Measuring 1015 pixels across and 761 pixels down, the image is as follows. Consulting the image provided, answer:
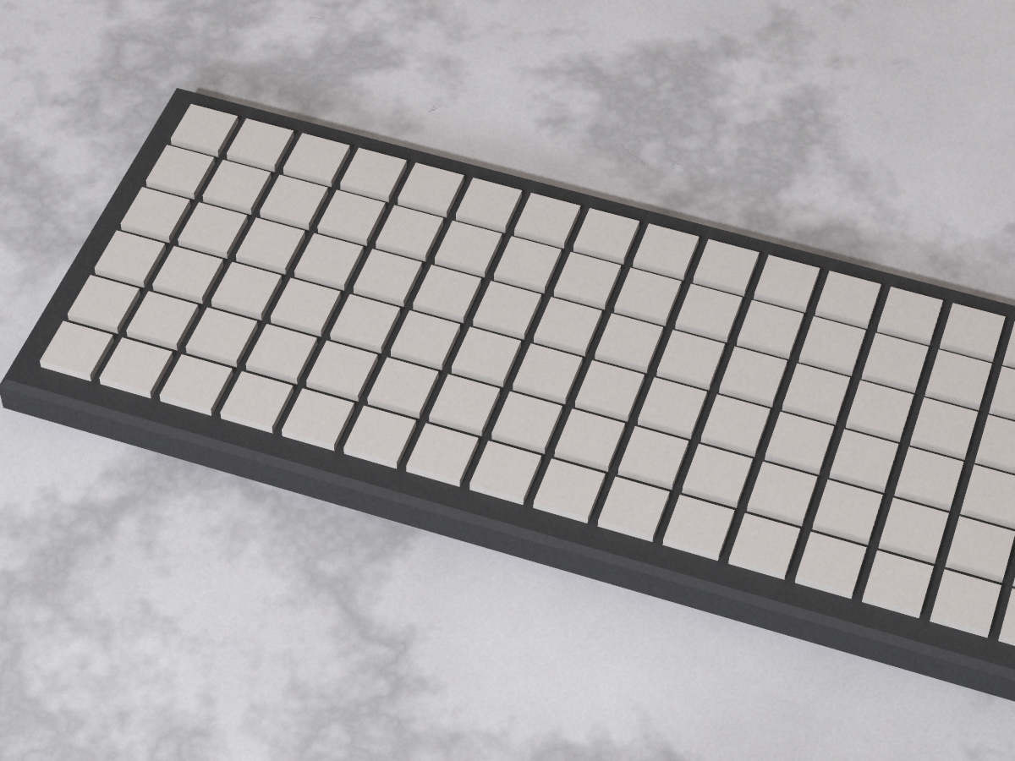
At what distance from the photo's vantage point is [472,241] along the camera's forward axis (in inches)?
30.41

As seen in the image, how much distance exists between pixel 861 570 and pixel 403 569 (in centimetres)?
12.8

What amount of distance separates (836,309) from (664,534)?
0.097 m

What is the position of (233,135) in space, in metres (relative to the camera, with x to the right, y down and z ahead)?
(-0.087, -0.077, 0.803)

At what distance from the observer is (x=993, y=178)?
2.672ft

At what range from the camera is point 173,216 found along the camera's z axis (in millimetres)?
777

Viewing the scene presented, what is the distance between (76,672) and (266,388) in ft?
0.328

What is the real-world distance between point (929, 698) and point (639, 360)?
13.0cm

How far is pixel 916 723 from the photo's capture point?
2.261 ft

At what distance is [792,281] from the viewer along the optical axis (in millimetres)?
764

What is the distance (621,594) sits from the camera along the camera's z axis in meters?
0.714

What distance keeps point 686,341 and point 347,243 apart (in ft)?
0.354

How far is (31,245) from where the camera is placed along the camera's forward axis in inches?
31.16

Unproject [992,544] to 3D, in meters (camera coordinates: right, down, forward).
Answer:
(0.135, 0.045, 0.705)

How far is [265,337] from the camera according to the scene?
74.8 centimetres

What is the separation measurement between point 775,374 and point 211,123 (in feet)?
0.650

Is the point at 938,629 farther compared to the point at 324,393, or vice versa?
the point at 324,393

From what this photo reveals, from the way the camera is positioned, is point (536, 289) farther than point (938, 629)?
Yes

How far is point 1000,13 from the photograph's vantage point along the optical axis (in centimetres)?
86.2

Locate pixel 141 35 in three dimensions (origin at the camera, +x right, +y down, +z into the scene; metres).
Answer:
(-0.122, -0.115, 0.850)
